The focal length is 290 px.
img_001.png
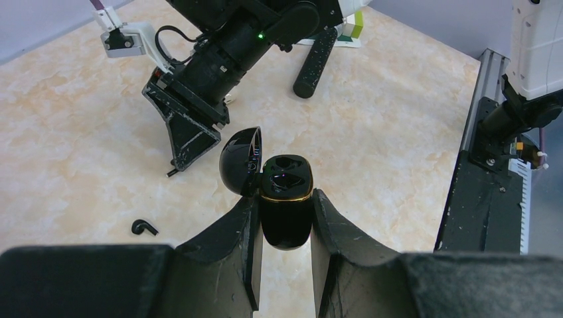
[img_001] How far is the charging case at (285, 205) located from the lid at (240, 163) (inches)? 1.0
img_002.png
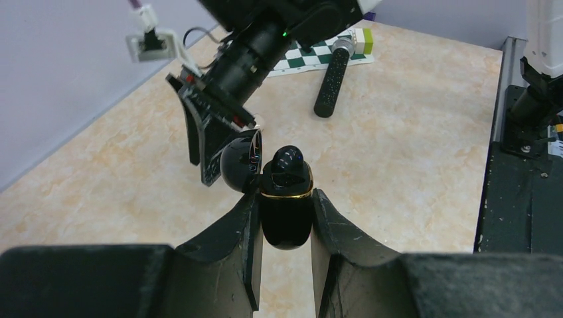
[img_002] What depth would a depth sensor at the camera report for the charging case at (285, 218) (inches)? 4.5
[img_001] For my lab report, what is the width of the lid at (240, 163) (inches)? 0.7
